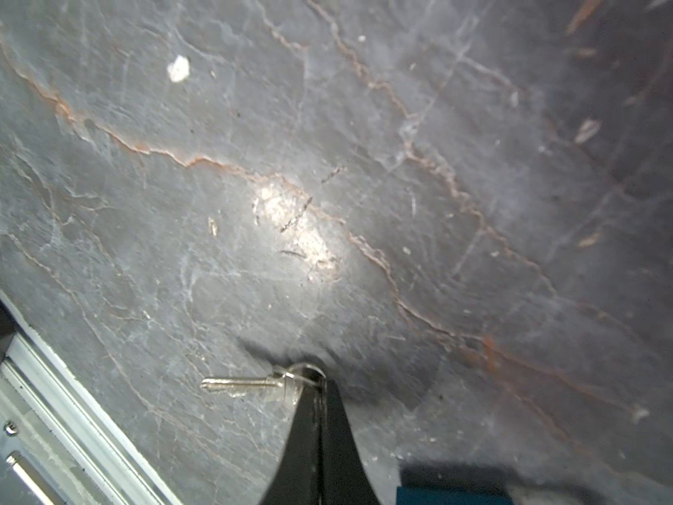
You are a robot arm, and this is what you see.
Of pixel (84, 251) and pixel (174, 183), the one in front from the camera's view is pixel (174, 183).
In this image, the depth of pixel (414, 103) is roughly 7cm.
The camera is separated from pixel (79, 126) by 10cm.
